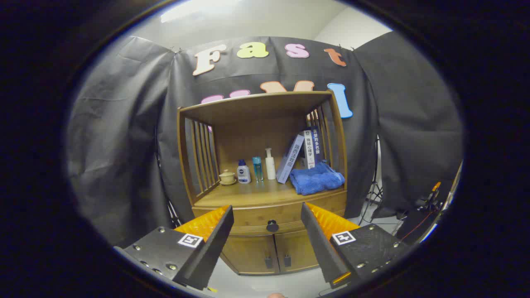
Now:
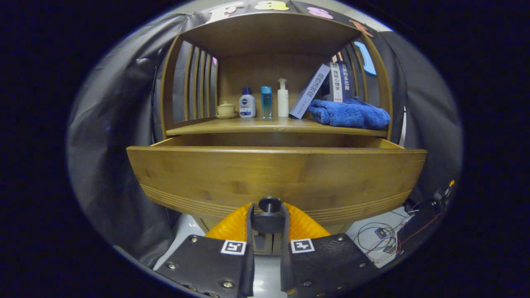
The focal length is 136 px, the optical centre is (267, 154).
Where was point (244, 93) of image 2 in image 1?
[239, 164]
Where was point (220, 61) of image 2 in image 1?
[214, 128]
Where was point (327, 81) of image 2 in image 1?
[302, 148]
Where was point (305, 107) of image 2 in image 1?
[286, 175]
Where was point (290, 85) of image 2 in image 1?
[274, 151]
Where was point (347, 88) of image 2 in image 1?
[317, 152]
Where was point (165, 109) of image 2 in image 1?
[189, 188]
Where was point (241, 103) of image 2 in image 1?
[238, 172]
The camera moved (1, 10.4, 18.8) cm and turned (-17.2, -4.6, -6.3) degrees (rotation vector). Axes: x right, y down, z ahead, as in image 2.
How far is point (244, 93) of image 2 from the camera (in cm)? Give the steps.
In image 1: (239, 164)
Lens distortion: too large to triangulate
Estimated depth ≈ 45.8 cm
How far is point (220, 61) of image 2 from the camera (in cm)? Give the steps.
In image 1: (214, 128)
Lens distortion: too large to triangulate
Estimated depth ≈ 46.7 cm
